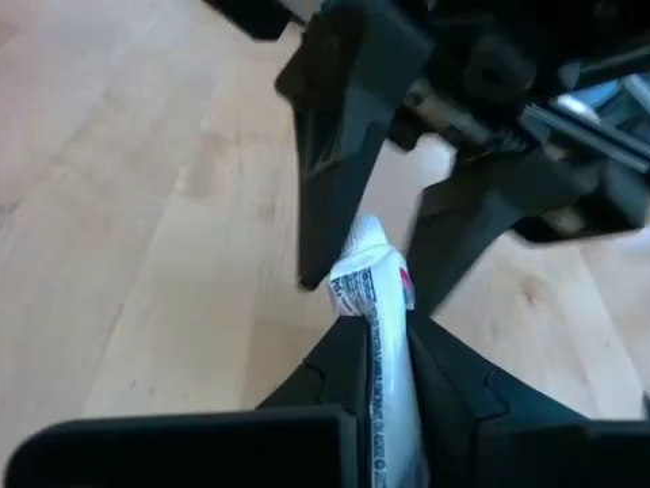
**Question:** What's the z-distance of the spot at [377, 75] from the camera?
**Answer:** around 0.115 m

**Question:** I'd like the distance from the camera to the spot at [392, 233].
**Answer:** around 0.235 m

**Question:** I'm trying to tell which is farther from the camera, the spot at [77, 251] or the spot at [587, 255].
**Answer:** the spot at [587, 255]

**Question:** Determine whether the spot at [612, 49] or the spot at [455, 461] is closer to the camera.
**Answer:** the spot at [455, 461]

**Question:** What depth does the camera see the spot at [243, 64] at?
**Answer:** around 0.278 m

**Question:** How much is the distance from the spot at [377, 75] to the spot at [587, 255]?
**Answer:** around 0.272 m

